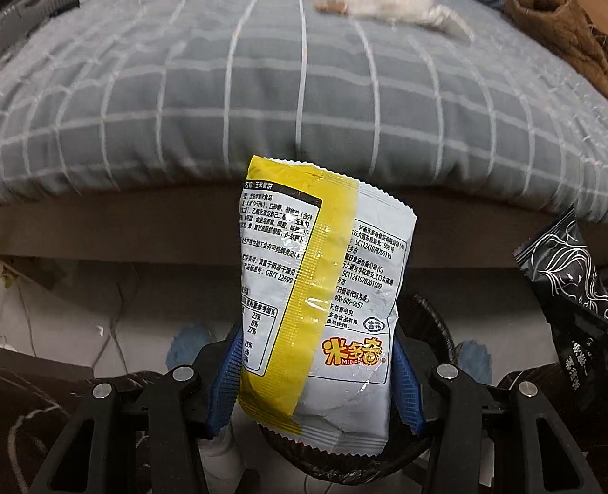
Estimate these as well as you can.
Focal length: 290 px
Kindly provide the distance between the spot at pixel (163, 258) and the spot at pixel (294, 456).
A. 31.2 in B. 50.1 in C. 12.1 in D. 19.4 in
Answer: C.
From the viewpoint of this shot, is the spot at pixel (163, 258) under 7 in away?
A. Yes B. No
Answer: B.
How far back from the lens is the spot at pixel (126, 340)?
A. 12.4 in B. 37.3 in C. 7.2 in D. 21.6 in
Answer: D.
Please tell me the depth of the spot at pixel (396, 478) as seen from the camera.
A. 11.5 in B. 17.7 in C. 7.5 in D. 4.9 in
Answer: B.
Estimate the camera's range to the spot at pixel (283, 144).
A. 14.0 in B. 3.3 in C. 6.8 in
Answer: C.
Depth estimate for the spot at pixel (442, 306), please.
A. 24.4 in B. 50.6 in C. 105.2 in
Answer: A.
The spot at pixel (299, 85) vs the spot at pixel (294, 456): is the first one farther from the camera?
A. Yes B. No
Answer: B.
